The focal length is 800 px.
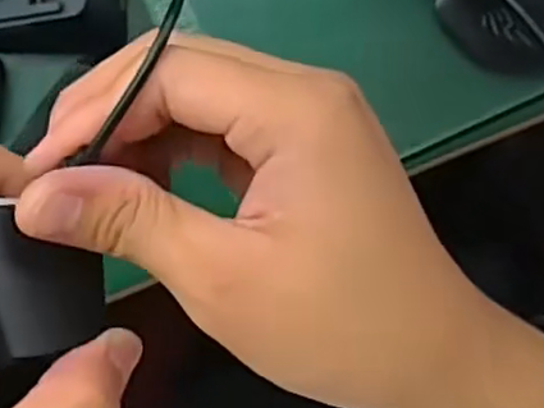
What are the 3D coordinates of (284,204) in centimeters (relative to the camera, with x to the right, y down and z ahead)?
(0.3, 0.0, 20.3)

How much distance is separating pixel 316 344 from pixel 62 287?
7.2cm

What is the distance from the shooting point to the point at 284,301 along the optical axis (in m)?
0.206

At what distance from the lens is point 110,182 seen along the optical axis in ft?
0.672

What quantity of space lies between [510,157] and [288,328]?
24.83 inches

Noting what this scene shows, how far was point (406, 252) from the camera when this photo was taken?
20.9 centimetres

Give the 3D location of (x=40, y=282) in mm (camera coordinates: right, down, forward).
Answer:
(-62, 21, 218)

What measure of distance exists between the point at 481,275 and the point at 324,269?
670mm

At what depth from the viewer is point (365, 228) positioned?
20.4cm

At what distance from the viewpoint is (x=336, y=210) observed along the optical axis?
20.2cm

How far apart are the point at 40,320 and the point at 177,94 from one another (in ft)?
0.233

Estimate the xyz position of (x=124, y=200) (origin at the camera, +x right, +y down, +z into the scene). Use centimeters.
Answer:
(-3.8, -0.1, 20.6)

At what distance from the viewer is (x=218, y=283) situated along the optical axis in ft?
0.675

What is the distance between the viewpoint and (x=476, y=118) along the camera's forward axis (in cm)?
37.4

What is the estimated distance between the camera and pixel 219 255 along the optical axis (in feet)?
0.673

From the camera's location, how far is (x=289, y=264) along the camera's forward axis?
20.4 centimetres
